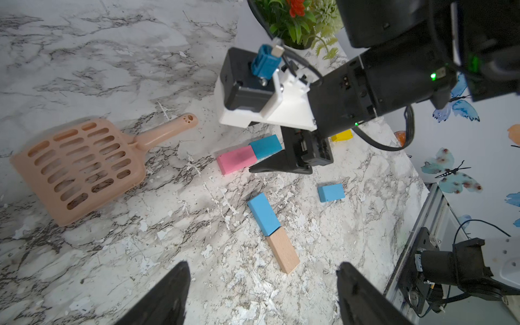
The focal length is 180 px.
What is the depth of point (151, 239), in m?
0.225
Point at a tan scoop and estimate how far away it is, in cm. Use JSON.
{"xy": [85, 165], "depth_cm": 20.0}
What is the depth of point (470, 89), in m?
0.111
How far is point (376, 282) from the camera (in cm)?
36.5
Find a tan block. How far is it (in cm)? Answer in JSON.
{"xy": [286, 255], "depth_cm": 28.0}
